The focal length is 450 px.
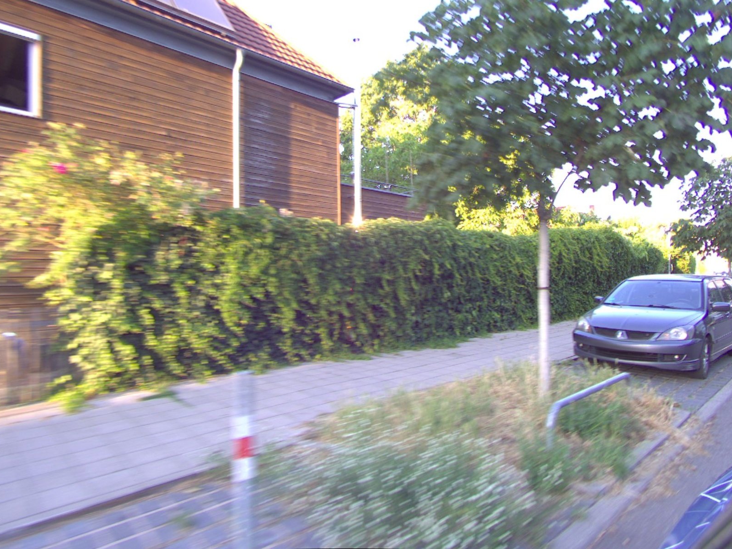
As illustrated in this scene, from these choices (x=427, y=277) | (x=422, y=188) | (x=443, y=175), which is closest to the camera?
(x=443, y=175)

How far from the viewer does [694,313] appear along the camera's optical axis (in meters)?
6.77

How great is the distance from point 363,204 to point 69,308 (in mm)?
8390

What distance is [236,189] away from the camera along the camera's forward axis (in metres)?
9.43

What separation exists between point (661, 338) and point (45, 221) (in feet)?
27.7

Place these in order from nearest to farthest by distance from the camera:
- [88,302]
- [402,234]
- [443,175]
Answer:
[443,175] → [88,302] → [402,234]

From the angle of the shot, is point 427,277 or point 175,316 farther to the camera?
point 427,277

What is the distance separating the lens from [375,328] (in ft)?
27.4

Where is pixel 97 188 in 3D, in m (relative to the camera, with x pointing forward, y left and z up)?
(5.45, 3.29, 1.02)

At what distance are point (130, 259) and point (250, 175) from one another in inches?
182

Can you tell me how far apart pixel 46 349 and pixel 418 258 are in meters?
5.97

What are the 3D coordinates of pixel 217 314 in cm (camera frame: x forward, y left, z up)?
(624, 206, -53)

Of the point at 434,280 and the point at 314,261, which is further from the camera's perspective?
the point at 434,280

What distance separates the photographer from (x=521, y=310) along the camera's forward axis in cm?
1157

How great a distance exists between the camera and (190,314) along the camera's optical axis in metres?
5.90

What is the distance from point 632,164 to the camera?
3856 mm

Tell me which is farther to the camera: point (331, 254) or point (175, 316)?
point (331, 254)

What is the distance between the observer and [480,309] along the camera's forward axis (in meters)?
10.6

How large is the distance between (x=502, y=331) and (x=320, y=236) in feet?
18.4

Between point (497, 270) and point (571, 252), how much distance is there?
3694mm

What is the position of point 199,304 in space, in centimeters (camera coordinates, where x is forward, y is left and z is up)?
(599, 223, -38)

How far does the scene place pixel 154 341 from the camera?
220 inches

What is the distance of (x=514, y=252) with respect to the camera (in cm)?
1090
